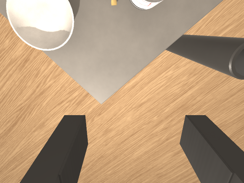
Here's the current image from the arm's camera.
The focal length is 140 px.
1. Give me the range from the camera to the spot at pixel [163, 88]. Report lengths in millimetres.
1375 millimeters.
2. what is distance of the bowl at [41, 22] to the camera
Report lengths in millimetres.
289 millimeters.
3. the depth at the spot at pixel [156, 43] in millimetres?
315 millimeters.
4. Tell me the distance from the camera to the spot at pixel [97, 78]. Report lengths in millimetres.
342 millimeters.
